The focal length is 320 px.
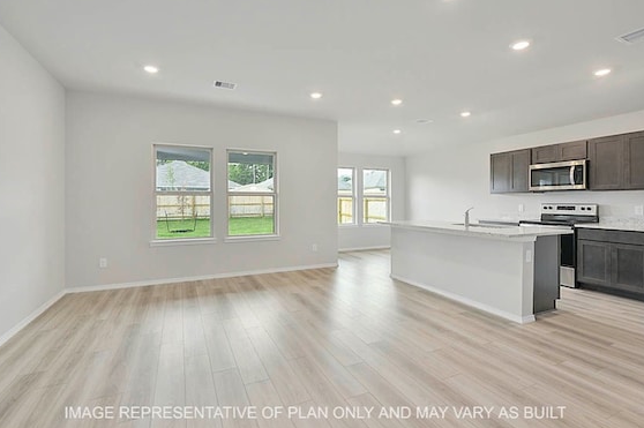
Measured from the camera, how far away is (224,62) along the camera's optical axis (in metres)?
3.29

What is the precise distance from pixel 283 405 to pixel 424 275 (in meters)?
3.10

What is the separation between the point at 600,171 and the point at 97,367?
6.62 m

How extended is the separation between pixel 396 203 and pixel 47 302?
7.64 meters

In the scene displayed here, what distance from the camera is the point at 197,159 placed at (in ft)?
16.2

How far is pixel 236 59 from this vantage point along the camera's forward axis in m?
3.21

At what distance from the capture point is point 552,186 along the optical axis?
5.40m

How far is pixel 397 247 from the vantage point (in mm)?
5042

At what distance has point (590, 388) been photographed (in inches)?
83.7

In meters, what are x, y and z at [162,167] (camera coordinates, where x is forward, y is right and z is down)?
(4.73, -2.44, -0.71)

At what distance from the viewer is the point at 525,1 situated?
230 centimetres

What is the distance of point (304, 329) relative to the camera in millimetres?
3057

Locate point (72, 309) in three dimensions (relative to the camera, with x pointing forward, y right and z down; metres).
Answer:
(3.54, -2.84, 1.08)

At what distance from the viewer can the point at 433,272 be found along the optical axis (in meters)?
4.35

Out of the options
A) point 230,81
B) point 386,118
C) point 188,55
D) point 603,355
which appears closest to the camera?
point 603,355

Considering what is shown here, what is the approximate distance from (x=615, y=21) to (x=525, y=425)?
121 inches

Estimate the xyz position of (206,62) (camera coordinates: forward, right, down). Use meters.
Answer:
(3.28, -1.24, -1.61)

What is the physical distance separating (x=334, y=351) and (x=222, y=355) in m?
0.90

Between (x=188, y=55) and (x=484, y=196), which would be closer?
(x=188, y=55)

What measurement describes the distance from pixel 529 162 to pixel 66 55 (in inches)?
274

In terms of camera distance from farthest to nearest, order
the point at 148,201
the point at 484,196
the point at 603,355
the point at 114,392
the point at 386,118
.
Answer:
the point at 484,196 > the point at 386,118 > the point at 148,201 > the point at 603,355 > the point at 114,392

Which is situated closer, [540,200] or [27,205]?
[27,205]

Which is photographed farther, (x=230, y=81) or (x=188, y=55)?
(x=230, y=81)
